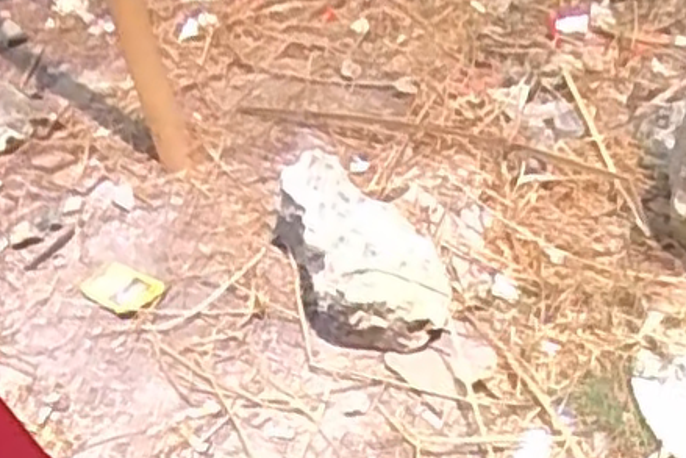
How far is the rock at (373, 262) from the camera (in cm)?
117.3
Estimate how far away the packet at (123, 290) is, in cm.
121.9
